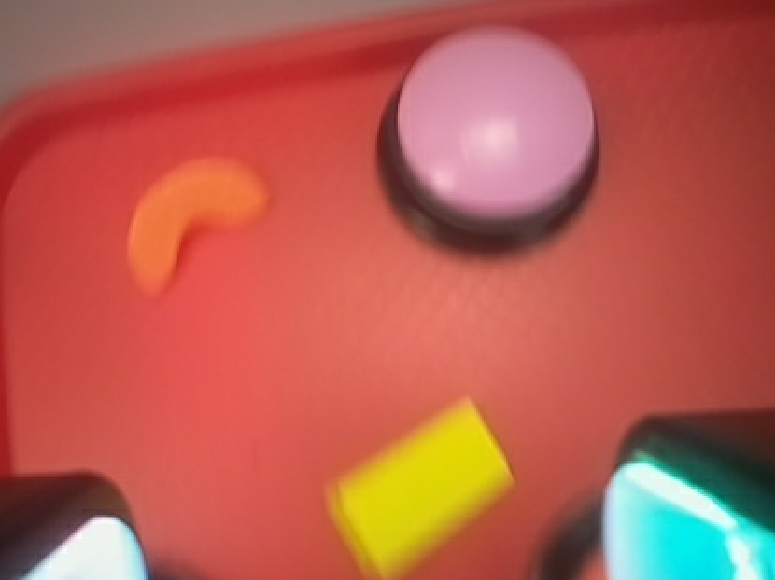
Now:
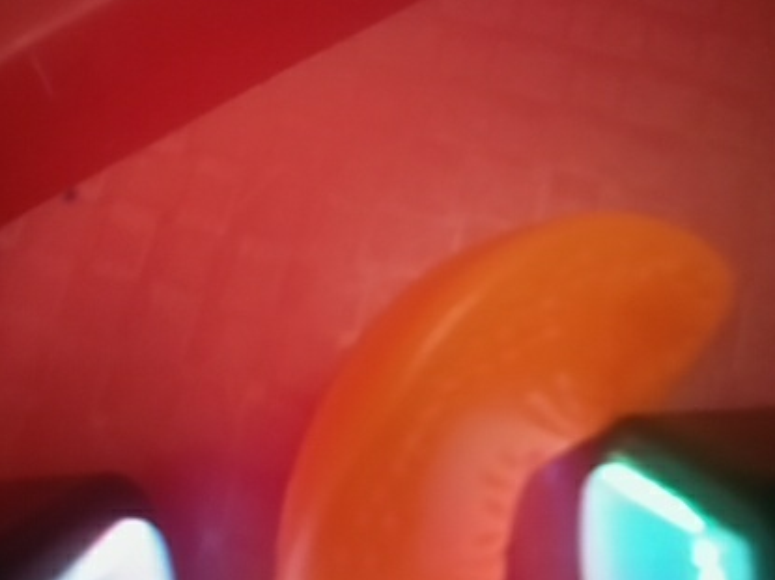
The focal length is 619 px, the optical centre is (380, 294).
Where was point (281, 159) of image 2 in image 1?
[201, 139]
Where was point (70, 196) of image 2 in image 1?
[145, 129]
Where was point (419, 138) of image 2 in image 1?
[237, 146]
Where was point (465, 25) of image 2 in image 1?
[264, 120]
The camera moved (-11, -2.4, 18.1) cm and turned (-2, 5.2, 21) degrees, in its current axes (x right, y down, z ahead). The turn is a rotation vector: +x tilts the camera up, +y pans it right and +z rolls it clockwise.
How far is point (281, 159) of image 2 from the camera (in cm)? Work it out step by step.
Same point in image 1: (201, 139)
Lens distortion: small
Corrected for the turn = (201, 139) rotated by (2, -5.2, -21) degrees = (88, 199)
Parallax in x = 88 - 281 = -193 px
Pixels from centre = 88 - 380 = -292 px
Depth = (focal length × move right - pixels from centre × move ahead) / parallax = (619 × (-11) - (-292) × 18.1) / (-193) = (-6809 - (-5285.2)) / (-193) = -1523.8 / (-193) = 7.9 cm
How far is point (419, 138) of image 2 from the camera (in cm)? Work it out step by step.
Same point in image 1: (237, 146)
Lens distortion: small
Corrected for the turn = (237, 146) rotated by (2, -5.2, -21) degrees = (127, 193)
Parallax in x = 127 - 419 = -292 px
Pixels from centre = 127 - 380 = -253 px
Depth = (focal length × move right - pixels from centre × move ahead) / parallax = (619 × (-11) - (-253) × 18.1) / (-292) = (-6809 - (-4579.3)) / (-292) = -2229.7 / (-292) = 7.6 cm
